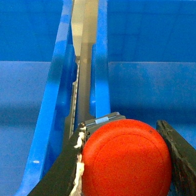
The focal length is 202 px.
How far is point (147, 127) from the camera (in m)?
0.08
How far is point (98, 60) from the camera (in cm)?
24.9
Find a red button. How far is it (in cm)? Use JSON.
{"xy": [125, 160], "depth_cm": 7.6}
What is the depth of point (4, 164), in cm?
32.4
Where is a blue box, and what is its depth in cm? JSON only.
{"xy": [179, 34], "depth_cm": 39.8}
